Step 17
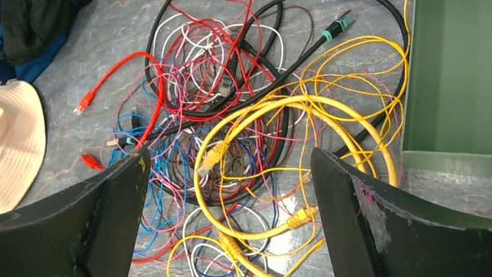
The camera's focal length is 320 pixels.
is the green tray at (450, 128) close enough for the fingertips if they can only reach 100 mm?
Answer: no
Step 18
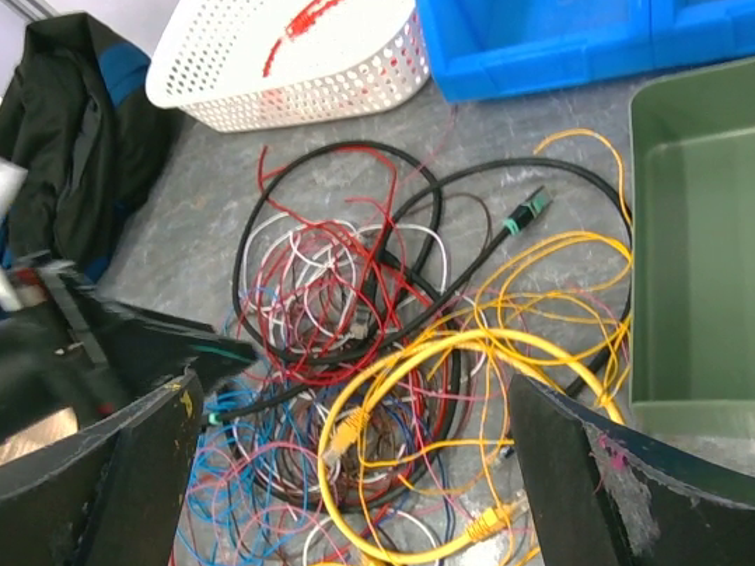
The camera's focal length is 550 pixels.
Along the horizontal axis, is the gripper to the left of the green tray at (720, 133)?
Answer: yes
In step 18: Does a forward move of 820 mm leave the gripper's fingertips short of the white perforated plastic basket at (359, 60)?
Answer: no
